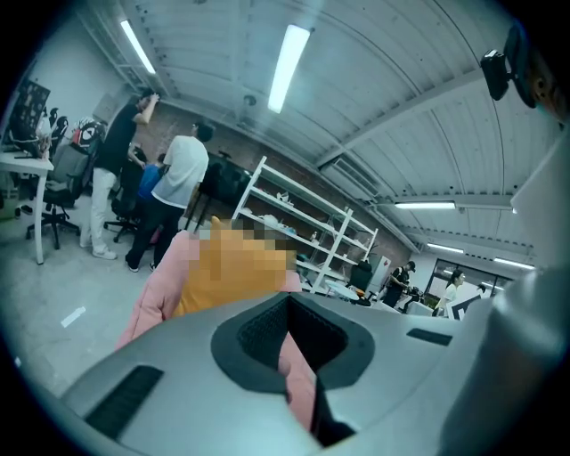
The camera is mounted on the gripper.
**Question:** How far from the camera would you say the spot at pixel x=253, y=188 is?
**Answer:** 2.07 m

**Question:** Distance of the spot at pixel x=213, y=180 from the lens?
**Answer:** 2.06 m

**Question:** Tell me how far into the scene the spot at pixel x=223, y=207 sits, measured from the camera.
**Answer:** 2.53 m

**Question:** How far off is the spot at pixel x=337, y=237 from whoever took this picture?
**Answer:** 2.60 m

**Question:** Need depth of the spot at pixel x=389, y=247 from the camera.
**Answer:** 4.02 m

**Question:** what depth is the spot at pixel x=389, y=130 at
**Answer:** 1.33 m

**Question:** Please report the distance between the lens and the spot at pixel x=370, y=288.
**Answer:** 3.14 m

